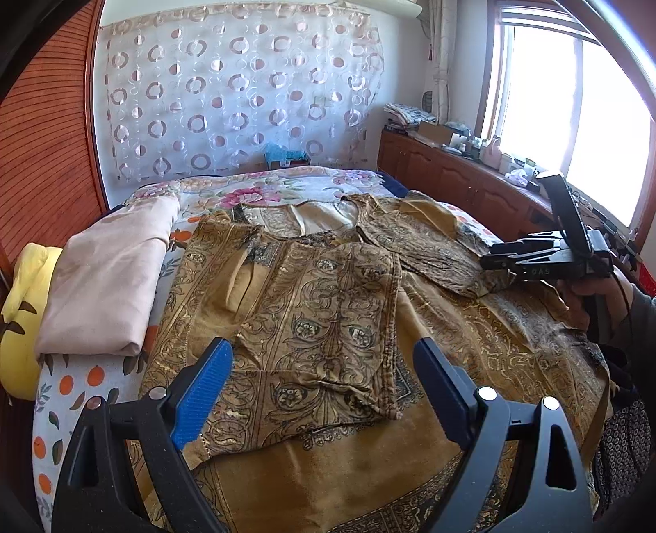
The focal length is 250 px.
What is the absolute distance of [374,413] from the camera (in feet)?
0.477

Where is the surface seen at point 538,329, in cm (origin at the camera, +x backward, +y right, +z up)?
(-21.8, 25.7, -6.2)

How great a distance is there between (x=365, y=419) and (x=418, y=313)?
0.122m

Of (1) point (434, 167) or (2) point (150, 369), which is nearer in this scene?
(2) point (150, 369)

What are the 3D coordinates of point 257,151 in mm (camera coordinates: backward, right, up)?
(-1763, -508, 978)

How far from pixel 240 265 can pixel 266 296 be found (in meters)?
0.043

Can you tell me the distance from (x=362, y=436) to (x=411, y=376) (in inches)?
2.56

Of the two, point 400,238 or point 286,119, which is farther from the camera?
point 286,119

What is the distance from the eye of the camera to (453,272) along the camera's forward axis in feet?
0.925

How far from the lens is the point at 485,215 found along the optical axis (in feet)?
4.152

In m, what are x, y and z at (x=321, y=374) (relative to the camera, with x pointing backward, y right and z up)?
(-0.163, -0.001, -0.065)

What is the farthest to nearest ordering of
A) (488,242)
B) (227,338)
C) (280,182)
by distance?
(280,182), (488,242), (227,338)

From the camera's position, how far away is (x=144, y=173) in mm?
1486

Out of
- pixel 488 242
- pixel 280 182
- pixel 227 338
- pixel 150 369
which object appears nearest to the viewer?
pixel 150 369

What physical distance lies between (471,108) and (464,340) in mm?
2195

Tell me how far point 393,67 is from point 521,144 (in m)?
1.246

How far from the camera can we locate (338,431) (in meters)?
0.132

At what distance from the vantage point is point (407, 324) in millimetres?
207

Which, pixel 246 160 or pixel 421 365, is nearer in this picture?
pixel 421 365

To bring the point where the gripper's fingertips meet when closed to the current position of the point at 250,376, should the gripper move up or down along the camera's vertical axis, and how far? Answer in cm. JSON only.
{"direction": "down", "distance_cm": 3.2}

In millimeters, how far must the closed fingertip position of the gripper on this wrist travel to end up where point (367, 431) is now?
68

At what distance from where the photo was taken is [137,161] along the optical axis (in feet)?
4.613

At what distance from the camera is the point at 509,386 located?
0.165m

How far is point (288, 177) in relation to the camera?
1209 mm

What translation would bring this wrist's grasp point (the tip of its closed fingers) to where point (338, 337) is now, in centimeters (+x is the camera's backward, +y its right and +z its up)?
(-6.1, 1.2, -1.1)

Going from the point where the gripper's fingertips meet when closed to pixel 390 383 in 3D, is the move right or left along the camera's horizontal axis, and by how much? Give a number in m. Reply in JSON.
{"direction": "right", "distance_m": 0.047}

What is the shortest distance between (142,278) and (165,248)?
0.218 ft
